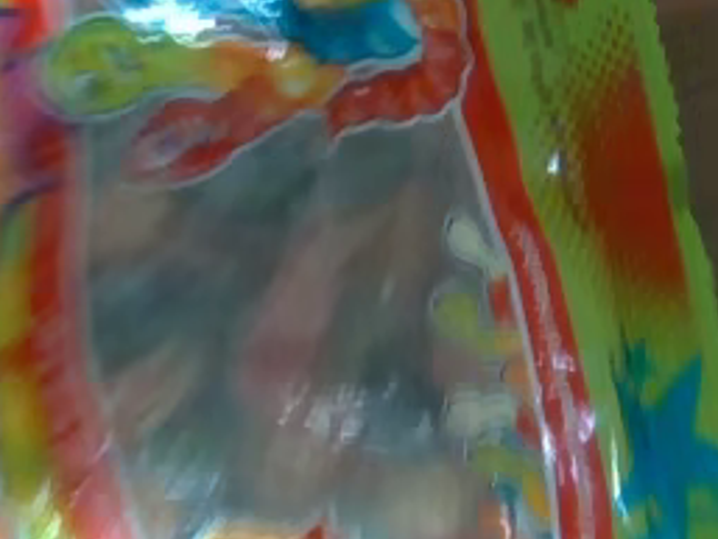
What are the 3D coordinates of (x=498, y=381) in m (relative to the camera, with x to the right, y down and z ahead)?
(0.020, 0.017, 0.136)

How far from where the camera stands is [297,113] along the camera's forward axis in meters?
0.14

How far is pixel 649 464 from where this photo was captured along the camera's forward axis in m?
0.14

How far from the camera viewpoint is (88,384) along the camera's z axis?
0.13 m

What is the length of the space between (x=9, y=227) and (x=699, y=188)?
4.74 inches

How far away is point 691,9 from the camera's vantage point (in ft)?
0.58

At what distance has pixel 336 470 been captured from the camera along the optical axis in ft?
0.46

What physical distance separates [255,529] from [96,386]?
34mm

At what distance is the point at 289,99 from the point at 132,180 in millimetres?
27

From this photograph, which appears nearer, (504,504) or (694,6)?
(504,504)

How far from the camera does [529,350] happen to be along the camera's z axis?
138 mm

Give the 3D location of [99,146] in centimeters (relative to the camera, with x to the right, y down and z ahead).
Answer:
(-4.2, -2.0, 14.3)

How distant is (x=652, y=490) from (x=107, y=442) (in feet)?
0.28

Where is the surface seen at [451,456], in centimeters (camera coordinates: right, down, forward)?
(1.3, 2.8, 13.7)

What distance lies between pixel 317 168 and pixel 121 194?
1.22 inches

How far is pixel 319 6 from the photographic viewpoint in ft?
0.47

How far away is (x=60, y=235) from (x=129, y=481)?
40 mm

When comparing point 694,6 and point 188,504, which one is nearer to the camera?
point 188,504

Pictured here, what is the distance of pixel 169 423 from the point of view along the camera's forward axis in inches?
5.34

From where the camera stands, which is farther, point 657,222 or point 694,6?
point 694,6

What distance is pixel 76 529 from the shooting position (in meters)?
0.13
